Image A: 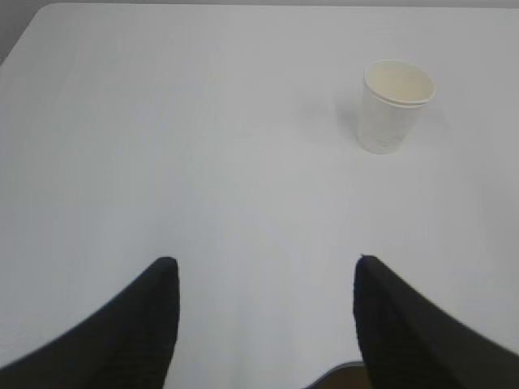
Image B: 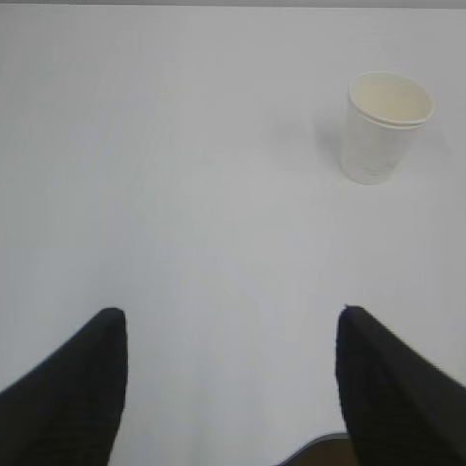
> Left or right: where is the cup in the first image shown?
right
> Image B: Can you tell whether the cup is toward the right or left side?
right
